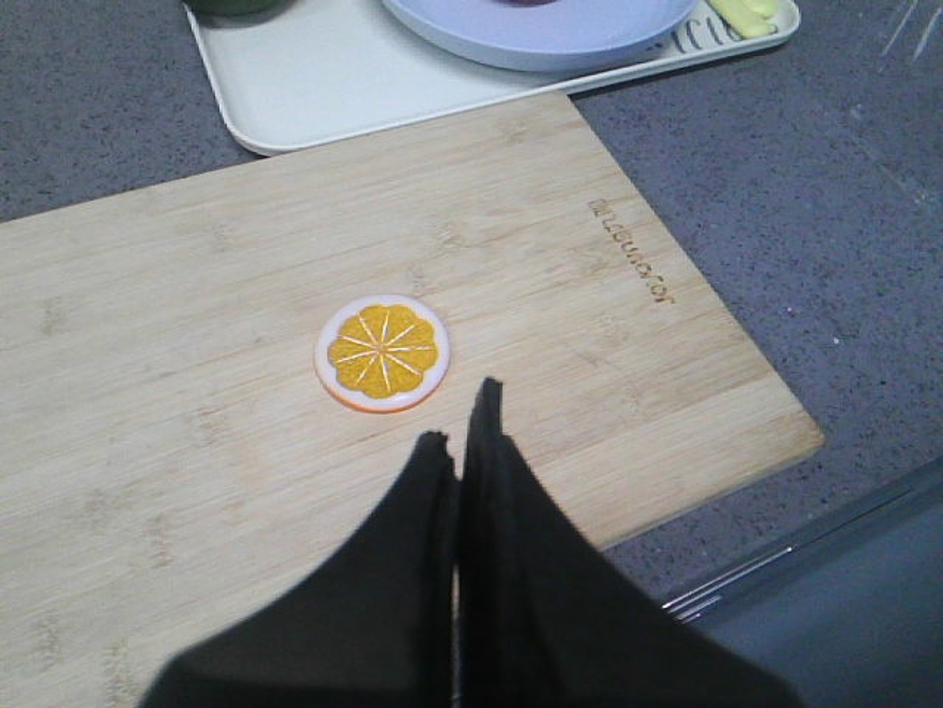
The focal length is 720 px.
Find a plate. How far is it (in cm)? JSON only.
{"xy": [551, 36], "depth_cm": 46.9}
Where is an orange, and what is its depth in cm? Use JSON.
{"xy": [380, 353], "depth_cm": 30.8}
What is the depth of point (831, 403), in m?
0.32
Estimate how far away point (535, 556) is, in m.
0.08
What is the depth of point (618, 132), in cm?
42.0
